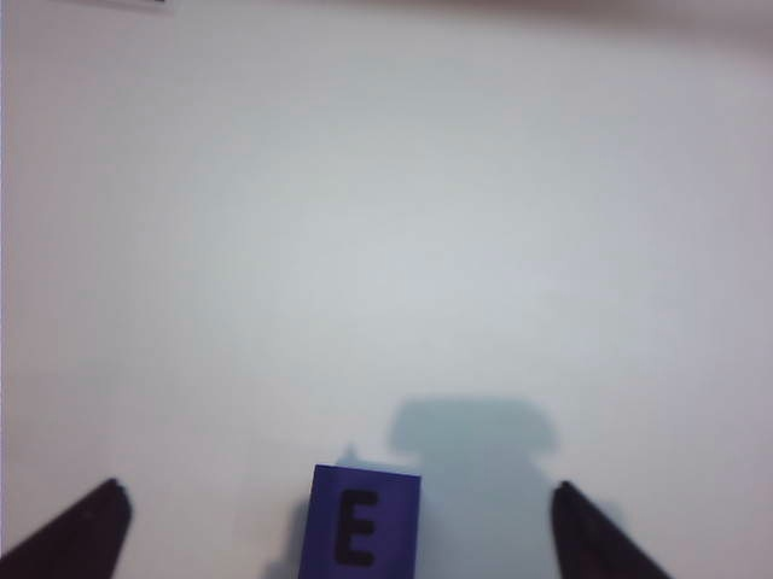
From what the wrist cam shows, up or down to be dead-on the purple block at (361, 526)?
down
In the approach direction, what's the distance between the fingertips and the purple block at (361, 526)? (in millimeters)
96
